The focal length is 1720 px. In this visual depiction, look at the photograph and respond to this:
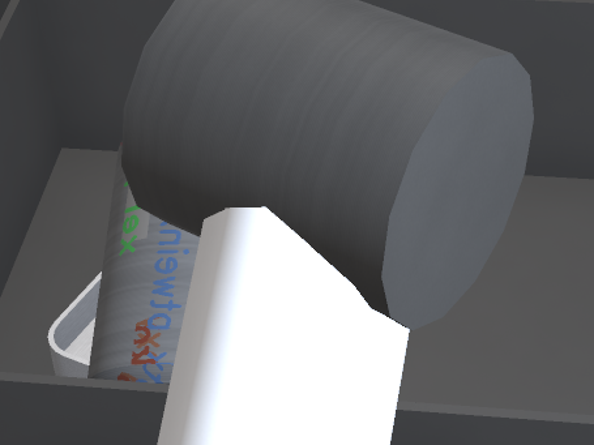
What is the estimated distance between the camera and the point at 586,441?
2.196 feet

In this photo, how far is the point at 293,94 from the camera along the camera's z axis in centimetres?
39.8

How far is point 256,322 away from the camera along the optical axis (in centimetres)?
40.0

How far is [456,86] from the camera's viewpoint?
0.39 meters

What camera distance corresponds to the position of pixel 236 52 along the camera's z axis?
0.41 m
